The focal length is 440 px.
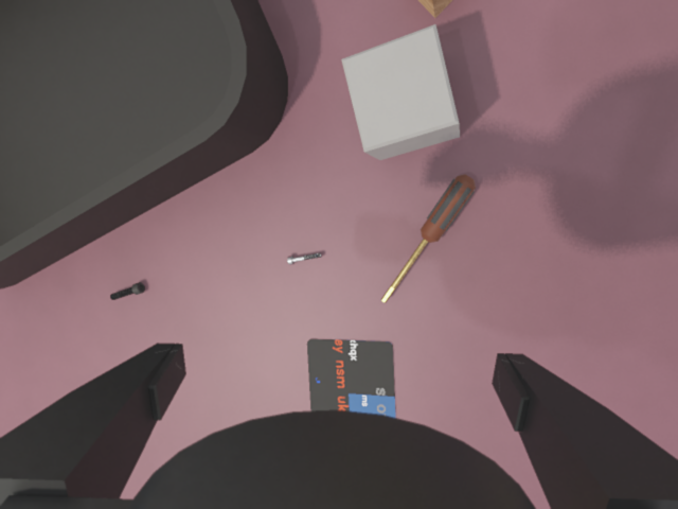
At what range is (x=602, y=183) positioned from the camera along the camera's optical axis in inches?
8.83

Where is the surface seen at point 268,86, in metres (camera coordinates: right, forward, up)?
(-0.038, 0.238, 0.090)

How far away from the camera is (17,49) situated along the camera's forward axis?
1.017 ft

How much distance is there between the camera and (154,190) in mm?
263

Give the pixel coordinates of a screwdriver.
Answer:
(439, 221)

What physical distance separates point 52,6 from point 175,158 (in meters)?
0.174

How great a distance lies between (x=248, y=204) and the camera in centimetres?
27.8

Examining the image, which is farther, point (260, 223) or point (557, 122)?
point (260, 223)

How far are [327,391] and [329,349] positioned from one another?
2.7 cm

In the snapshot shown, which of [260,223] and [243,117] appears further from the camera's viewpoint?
[260,223]

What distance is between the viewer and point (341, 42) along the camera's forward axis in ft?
0.826

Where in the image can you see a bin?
(122, 110)

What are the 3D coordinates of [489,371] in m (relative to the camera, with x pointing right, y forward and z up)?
(0.085, 0.249, -0.066)

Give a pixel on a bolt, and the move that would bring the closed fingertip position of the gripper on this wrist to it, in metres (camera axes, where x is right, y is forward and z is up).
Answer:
(302, 258), offset (-0.022, 0.137, 0.030)

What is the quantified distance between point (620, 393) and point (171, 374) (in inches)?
8.93

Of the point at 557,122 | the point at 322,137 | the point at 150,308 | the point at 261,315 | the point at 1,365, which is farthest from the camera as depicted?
the point at 1,365

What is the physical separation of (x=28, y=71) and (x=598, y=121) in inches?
14.28

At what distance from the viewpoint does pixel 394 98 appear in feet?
0.668

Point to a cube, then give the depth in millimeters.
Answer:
(402,94), 203 millimeters

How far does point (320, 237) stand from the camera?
268mm

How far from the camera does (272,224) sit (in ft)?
0.903

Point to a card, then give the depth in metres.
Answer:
[352,375], 0.271 metres
